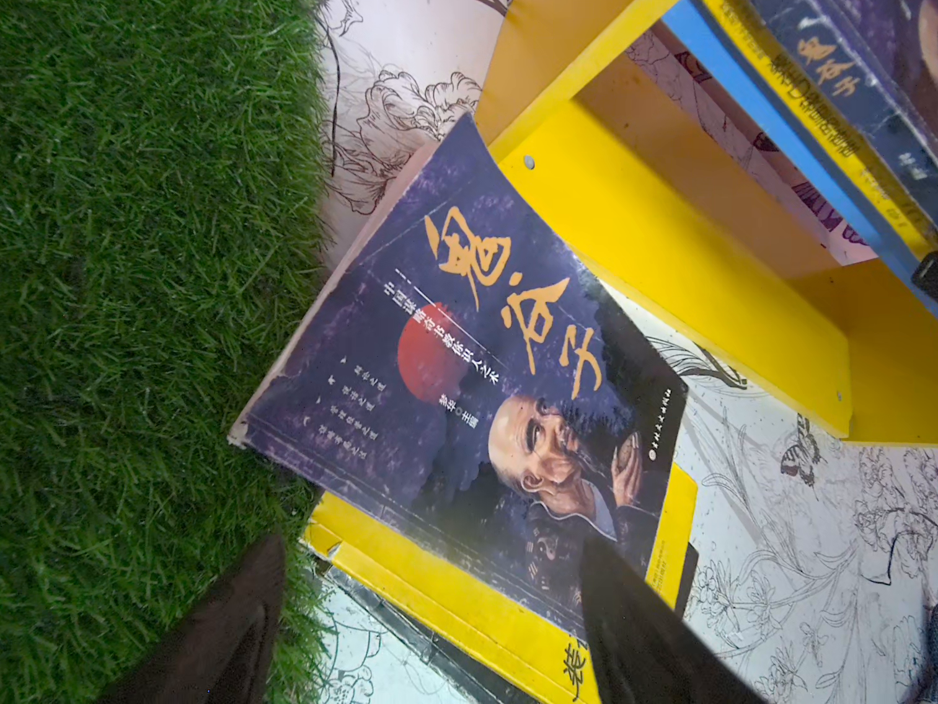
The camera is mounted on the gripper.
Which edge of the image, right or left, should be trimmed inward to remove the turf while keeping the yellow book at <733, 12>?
left
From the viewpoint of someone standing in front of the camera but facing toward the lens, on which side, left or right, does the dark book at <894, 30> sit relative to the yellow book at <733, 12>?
left
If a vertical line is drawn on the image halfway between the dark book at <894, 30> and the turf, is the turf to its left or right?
left
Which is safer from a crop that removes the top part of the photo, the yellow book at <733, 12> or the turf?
the turf
